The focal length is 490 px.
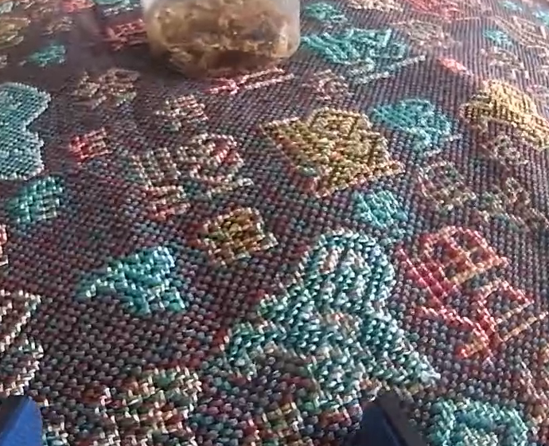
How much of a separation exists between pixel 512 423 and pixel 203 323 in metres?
0.095

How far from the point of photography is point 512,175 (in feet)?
0.614

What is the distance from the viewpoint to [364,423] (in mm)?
116

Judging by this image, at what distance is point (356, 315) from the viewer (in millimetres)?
142

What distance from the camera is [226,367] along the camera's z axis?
0.427 ft

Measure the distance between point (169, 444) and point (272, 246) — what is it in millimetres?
71

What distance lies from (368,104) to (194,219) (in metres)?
0.104

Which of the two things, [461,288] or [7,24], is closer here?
[461,288]

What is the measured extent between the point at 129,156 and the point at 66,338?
8.6cm

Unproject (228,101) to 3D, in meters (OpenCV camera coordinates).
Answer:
(-0.020, -0.056, 0.221)

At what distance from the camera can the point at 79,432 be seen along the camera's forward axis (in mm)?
114

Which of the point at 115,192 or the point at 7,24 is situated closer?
the point at 115,192

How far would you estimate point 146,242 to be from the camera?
0.528ft

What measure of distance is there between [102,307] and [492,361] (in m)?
0.119

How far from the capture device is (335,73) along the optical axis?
0.781 feet

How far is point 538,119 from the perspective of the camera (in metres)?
0.216

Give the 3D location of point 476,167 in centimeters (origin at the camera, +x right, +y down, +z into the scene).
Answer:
(8.4, -2.4, 19.1)

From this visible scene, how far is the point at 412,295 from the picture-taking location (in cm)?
14.9

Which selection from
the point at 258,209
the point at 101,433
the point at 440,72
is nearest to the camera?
the point at 101,433

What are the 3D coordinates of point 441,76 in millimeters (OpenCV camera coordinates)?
(88, -76, 237)

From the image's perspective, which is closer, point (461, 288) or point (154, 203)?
point (461, 288)

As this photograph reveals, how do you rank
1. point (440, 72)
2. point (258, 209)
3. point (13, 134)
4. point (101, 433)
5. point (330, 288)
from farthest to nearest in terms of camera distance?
point (440, 72)
point (13, 134)
point (258, 209)
point (330, 288)
point (101, 433)

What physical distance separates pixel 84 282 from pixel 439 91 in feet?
0.599
